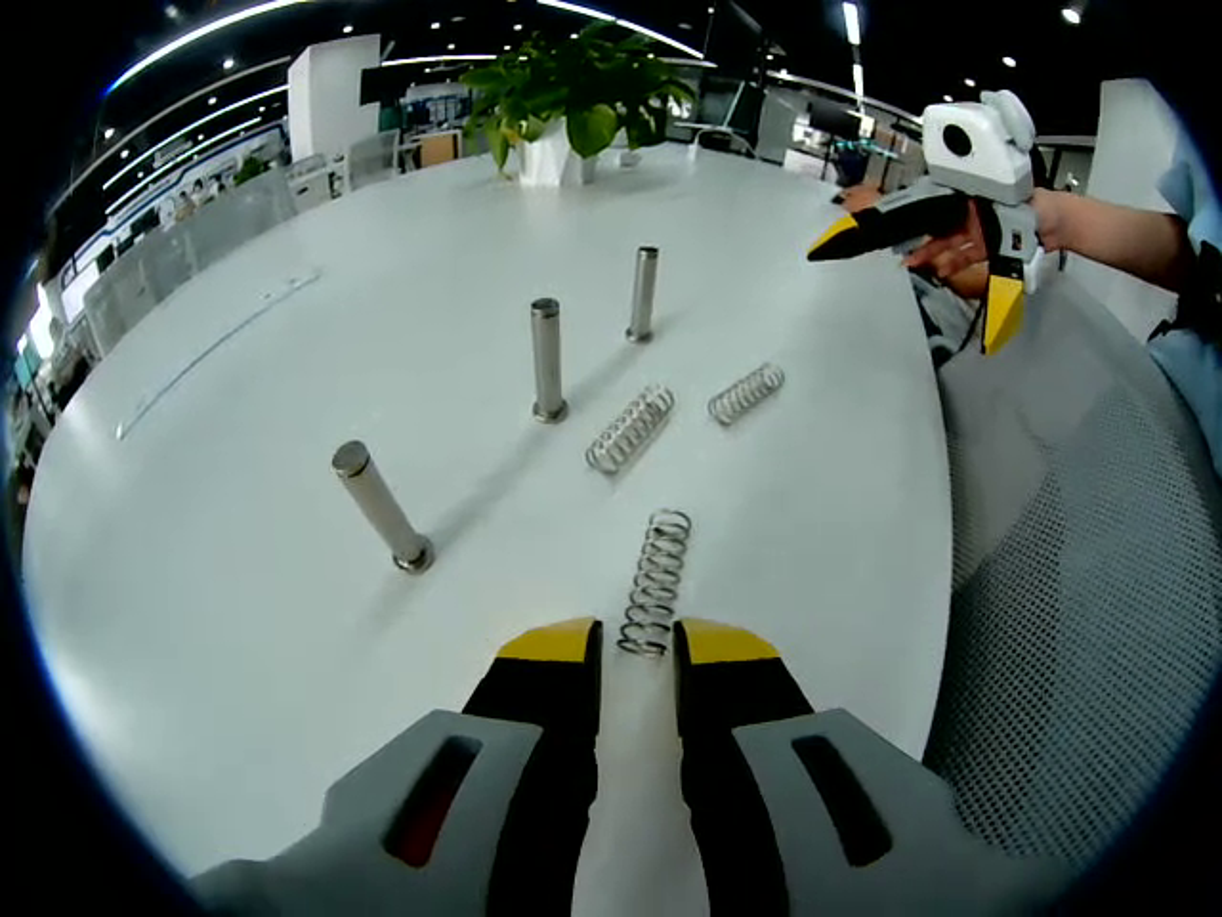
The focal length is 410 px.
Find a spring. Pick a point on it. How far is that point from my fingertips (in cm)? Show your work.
Where the fingertips would meet: pixel (637, 636), depth ≈ 11.6 cm
Spring: pixel (659, 564), depth ≈ 14.5 cm
Forward = object depth - fingertip depth = 14.5 - 11.6 = 2.9 cm
Right of the fingertips ≈ 0.9 cm
Down from the fingertips ≈ -1.5 cm
Total distance = sqrt(forward^2 + right^2 + down^2) = sqrt(2.9^2 + 0.9^2 + (-1.5)^2) = 3.4 cm
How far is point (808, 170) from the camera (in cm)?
387.7
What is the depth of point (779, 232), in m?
0.48
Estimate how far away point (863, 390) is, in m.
0.23
